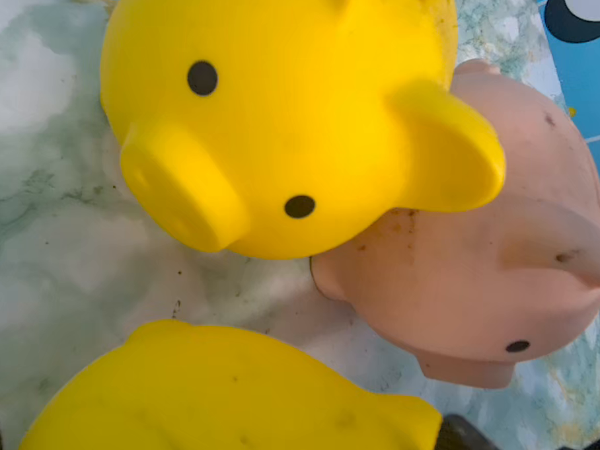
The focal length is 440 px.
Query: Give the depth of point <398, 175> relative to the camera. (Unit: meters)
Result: 0.122 meters
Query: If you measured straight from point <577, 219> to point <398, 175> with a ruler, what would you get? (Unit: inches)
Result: 2.9 inches
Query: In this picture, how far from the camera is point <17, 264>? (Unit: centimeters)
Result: 11.5 centimeters
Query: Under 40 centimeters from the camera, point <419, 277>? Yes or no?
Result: yes
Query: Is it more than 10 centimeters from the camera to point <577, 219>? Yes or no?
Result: yes
